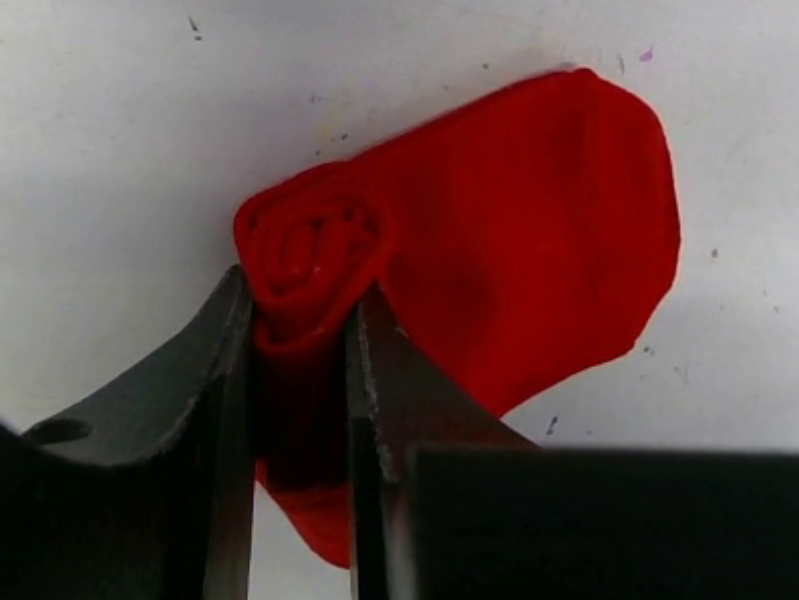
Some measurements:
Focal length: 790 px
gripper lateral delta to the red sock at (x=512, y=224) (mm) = right by 42
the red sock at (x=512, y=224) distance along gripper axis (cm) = 2.0
